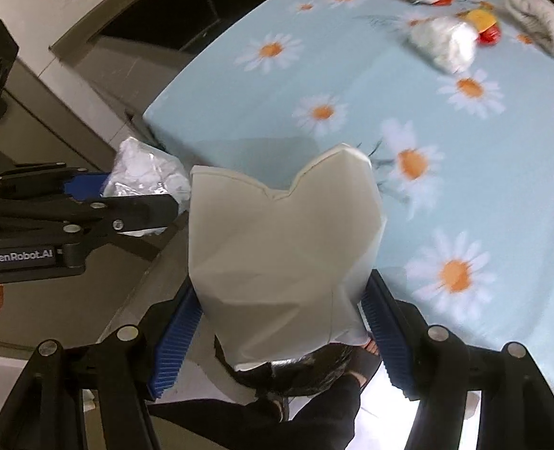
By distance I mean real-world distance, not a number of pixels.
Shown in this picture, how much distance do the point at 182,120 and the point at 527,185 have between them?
0.913ft

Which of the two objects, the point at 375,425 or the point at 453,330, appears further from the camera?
the point at 375,425

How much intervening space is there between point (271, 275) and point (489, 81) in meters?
0.239

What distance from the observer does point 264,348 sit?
101 mm

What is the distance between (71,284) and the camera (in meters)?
0.860

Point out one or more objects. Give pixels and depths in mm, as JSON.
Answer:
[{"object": "crumpled paper bag", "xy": [284, 249], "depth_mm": 99}]

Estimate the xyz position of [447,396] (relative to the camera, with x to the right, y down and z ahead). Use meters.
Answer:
(0.039, 0.041, 0.051)

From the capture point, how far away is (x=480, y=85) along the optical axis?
0.577 ft

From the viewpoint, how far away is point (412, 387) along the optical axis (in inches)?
2.49

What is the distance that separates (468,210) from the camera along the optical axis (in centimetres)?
15.0

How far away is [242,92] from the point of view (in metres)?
0.228

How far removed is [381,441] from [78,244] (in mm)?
1095

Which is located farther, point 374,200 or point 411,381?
point 374,200

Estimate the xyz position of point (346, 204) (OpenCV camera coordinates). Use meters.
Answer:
(0.025, -0.007, 0.101)

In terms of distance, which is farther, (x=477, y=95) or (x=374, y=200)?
(x=477, y=95)

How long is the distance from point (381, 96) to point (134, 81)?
27.9cm

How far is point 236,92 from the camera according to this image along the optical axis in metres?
0.230

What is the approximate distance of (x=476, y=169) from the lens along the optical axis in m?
0.157
